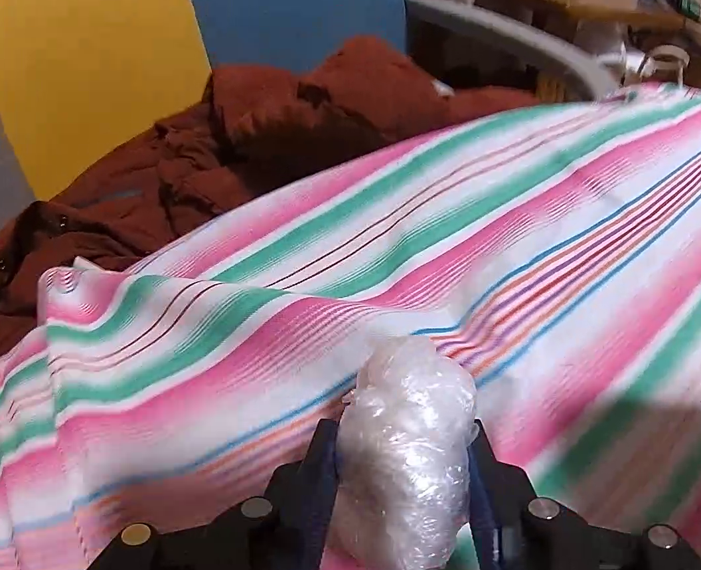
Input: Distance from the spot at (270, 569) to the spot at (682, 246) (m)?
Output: 0.260 m.
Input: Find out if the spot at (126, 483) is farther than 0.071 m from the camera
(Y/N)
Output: Y.
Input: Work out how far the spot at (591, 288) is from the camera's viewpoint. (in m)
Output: 0.176 m.
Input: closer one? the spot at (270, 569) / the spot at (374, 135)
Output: The spot at (270, 569).
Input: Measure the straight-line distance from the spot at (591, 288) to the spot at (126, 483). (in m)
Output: 0.231 m.
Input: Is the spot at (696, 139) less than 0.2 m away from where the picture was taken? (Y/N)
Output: N.
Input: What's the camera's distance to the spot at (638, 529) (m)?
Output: 0.106 m.
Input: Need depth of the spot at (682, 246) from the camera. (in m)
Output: 0.186 m.
